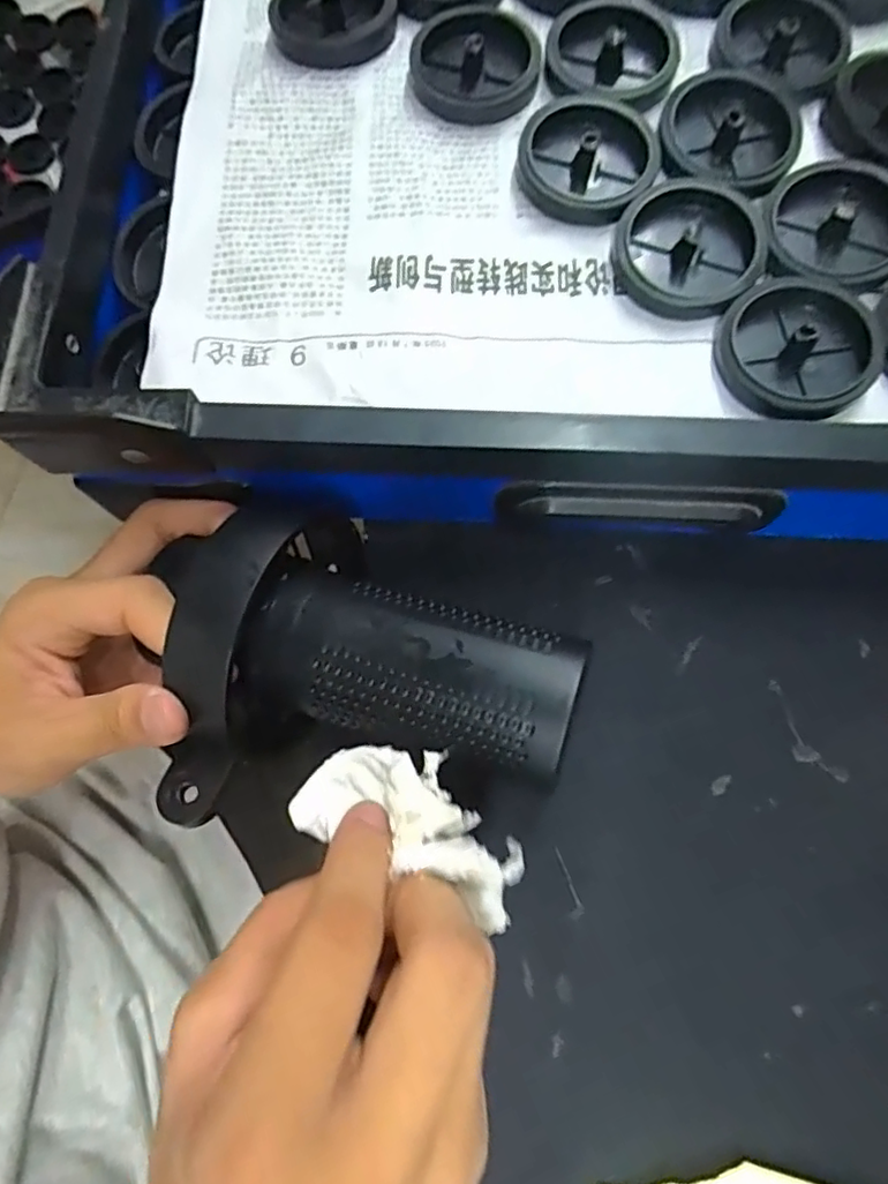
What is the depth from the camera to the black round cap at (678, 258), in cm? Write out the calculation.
Opposite edges: (611, 249), (766, 249)
Physical size across the view ≈ 5.7 cm
Apparent size = 766 - 611 = 155 px
Focal length ≈ 680 px
Distance from the camera = focal length * physical size / apparent size = 680 * 5.7 / 155 = 25.0 cm
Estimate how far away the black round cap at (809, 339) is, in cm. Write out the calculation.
Opposite edges: (712, 347), (884, 347)
Physical size across the view ≈ 6.1 cm
Apparent size = 884 - 712 = 172 px
Distance from the camera = focal length * physical size / apparent size = 680 * 6.1 / 172 = 24.1 cm
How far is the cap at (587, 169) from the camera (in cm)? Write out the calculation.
Opposite edges: (515, 161), (660, 161)
Physical size across the view ≈ 5.6 cm
Apparent size = 660 - 515 = 145 px
Distance from the camera = focal length * physical size / apparent size = 680 * 5.6 / 145 = 26.3 cm
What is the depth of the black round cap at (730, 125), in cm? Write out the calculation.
Opposite edges: (658, 131), (802, 131)
Physical size across the view ≈ 5.6 cm
Apparent size = 802 - 658 = 144 px
Distance from the camera = focal length * physical size / apparent size = 680 * 5.6 / 144 = 26.4 cm
